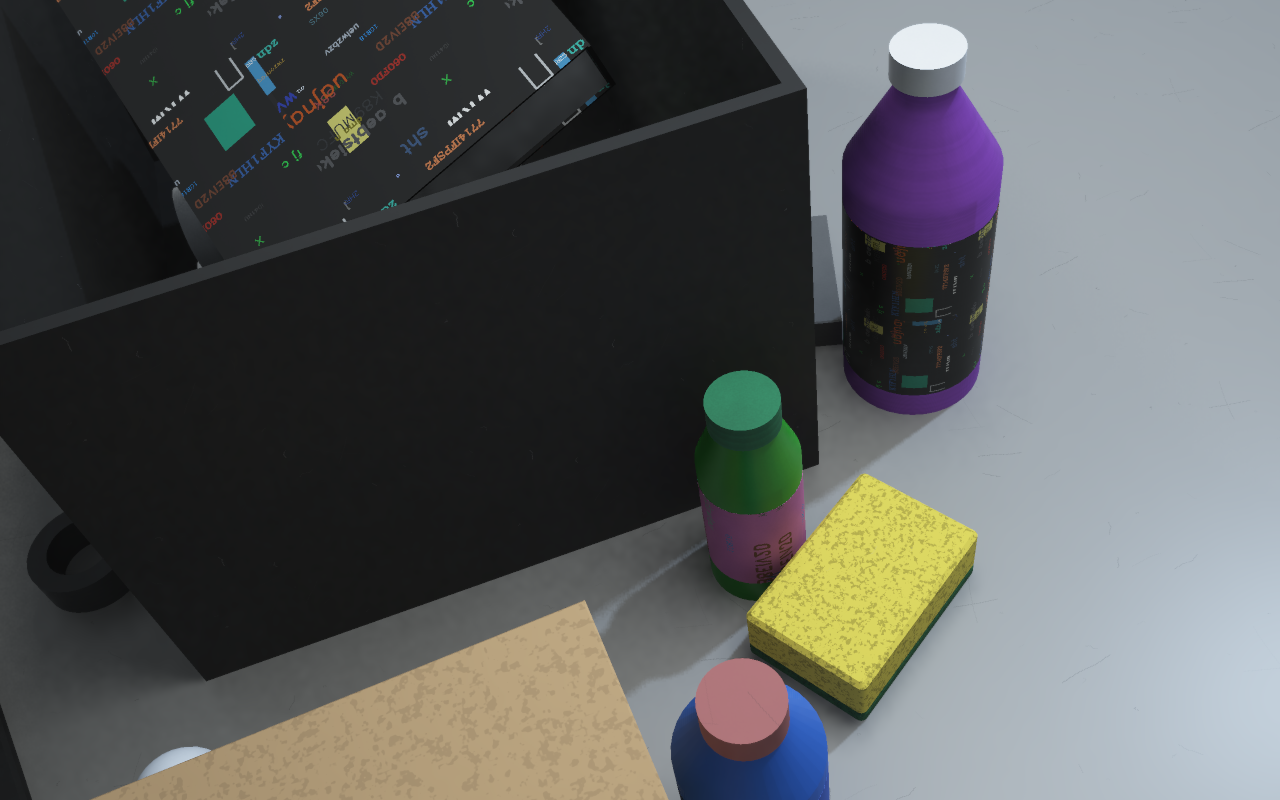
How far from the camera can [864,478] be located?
56.3 cm

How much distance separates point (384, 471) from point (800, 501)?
17.1cm

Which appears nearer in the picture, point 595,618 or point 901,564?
point 901,564

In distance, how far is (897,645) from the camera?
0.512 metres

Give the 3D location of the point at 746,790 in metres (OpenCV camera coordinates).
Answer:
(0.035, 0.128, 0.415)

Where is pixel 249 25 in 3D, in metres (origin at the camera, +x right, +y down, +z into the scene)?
(-0.162, -0.155, 0.527)

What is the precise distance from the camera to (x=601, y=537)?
0.594 meters

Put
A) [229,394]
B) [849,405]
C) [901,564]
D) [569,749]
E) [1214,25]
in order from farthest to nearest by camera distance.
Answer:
1. [1214,25]
2. [849,405]
3. [901,564]
4. [229,394]
5. [569,749]

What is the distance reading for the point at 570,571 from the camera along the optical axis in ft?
1.930

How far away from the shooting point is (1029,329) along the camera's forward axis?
645 mm

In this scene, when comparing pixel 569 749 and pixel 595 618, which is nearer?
pixel 569 749

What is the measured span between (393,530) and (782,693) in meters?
0.204

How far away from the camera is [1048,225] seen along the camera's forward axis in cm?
69.0

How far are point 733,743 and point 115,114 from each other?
567 millimetres

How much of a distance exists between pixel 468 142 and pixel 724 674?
219 mm

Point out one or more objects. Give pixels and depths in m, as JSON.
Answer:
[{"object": "bottle", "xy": [918, 231], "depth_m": 0.527}]

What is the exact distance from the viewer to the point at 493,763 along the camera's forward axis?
0.427m

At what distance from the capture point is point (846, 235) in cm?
56.3
